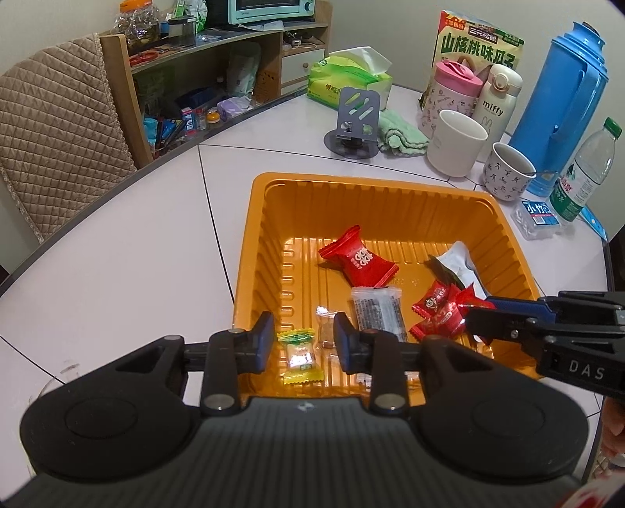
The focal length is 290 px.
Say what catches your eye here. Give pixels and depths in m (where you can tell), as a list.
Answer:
- chair [51, 129]
- large red packet [359, 258]: 0.265 m
- clear dark-speckled packet [377, 312]
- grey phone stand [354, 125]: 0.382 m
- yellow-green candy [299, 353]: 0.224 m
- orange plastic tray [258, 250]: 0.221 m

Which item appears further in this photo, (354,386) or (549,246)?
(549,246)

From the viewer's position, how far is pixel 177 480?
0.114ft

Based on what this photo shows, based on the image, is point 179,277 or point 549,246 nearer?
point 179,277

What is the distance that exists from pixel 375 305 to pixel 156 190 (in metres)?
0.308

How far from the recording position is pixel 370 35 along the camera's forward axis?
0.956 meters

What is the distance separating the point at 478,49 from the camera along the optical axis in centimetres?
40.6

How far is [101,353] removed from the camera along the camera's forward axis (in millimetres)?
214

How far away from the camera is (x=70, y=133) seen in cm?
60.6

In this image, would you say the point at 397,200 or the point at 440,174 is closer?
the point at 397,200

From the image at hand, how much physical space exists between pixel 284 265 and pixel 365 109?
0.834ft

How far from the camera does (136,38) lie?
61.0 centimetres

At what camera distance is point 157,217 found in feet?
1.047

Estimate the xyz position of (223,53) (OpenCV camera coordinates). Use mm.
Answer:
(-361, -855, 1046)

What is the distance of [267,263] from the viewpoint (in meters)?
0.241

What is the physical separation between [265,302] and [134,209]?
0.767 ft

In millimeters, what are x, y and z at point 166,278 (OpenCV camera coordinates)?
(-141, 32, 272)

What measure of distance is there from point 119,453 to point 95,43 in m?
0.960
